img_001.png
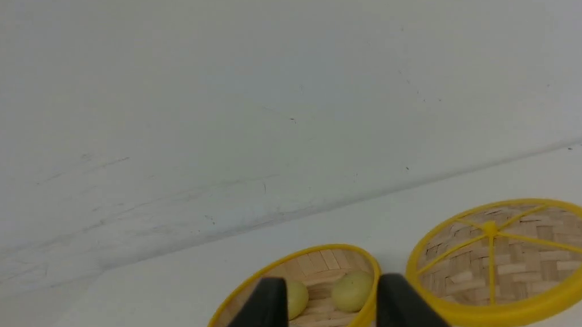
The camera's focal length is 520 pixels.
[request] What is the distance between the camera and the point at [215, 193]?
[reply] 99.6 cm
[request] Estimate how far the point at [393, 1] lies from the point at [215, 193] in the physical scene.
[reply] 48.1 cm
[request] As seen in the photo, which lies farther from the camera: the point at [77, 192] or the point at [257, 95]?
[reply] The point at [77, 192]
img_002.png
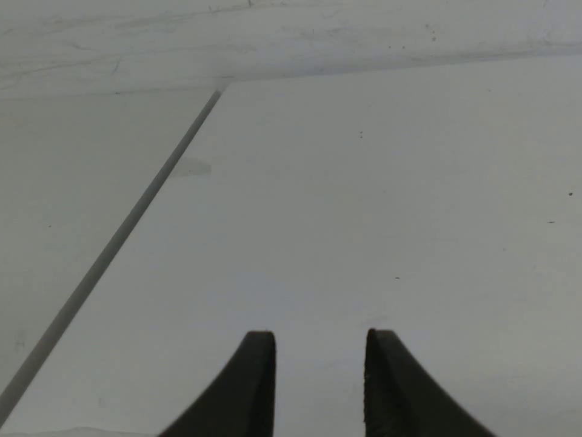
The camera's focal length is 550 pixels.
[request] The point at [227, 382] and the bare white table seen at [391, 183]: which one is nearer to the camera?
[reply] The point at [227, 382]
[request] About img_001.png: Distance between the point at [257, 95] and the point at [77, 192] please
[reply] 47.1 cm
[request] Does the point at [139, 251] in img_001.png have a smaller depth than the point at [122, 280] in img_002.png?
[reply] No
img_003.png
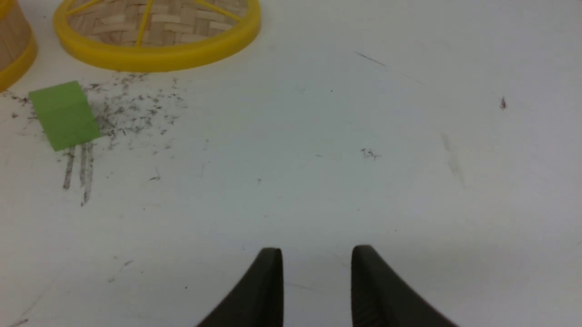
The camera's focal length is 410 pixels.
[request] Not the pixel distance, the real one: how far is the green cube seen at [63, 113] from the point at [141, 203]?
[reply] 9.1 cm
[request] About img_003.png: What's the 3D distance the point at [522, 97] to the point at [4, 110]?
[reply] 45.3 cm
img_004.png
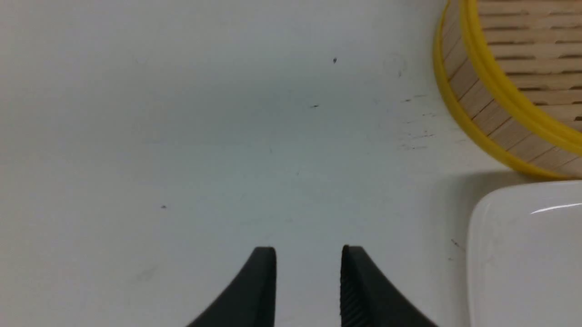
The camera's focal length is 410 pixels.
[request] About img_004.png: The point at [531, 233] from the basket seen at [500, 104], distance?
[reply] 10.6 cm
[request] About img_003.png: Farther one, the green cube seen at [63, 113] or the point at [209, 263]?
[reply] The green cube seen at [63, 113]
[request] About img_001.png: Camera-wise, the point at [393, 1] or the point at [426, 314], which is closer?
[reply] The point at [426, 314]
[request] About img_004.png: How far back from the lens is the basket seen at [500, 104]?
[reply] 30.3 cm
